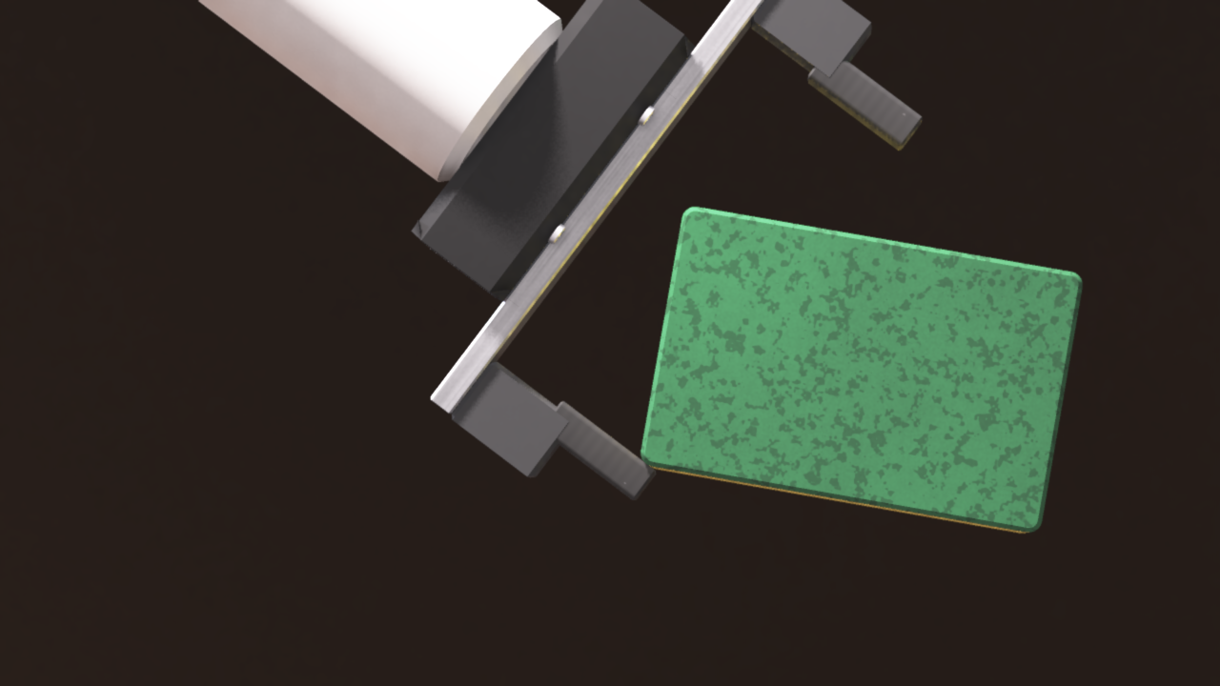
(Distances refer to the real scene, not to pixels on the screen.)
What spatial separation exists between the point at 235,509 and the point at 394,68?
1.327 feet

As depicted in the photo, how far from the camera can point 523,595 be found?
62.09 inches

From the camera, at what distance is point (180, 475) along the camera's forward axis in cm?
142.4

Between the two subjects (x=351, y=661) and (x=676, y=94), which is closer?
(x=676, y=94)

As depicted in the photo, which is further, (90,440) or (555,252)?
(90,440)

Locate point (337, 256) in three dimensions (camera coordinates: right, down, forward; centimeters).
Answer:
(-7.7, -2.4, 133.0)

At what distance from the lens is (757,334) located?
3.515 ft

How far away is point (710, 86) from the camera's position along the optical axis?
4.279ft

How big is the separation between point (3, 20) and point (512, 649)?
49.5 cm

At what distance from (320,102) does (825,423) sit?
0.235 m

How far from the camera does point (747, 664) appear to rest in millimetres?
1689

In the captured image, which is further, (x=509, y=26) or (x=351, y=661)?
(x=351, y=661)

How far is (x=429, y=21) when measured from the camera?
1.072m

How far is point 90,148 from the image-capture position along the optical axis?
1.238 m

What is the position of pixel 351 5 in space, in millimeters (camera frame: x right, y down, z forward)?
(-59, -77, 1073)

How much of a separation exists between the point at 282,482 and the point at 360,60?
391 mm

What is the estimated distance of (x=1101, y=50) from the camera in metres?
1.352

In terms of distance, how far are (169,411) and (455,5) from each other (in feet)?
1.111

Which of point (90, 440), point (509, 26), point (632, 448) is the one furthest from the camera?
point (632, 448)

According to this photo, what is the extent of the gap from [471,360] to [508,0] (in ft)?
0.272

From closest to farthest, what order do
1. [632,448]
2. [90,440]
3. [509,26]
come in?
[509,26] < [90,440] < [632,448]

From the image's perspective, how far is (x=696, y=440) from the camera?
1.071 m

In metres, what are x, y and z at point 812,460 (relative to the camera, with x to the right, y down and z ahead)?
(0.046, 0.027, 1.070)
